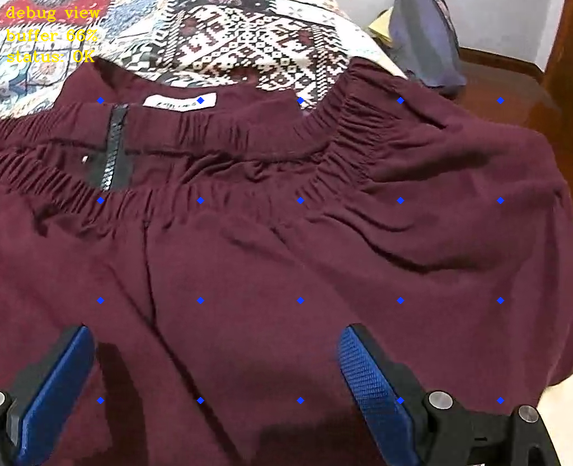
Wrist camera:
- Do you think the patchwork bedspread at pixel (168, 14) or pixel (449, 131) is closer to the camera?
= pixel (449, 131)
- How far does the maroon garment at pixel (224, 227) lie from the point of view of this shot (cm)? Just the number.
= 16.9
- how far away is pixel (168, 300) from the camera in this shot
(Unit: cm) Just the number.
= 14.0
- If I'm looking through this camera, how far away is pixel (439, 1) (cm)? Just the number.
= 102.4
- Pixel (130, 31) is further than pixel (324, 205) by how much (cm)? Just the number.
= 20.4
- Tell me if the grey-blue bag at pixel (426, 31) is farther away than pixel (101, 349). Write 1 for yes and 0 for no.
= 1
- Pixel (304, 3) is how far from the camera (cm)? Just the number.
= 43.5
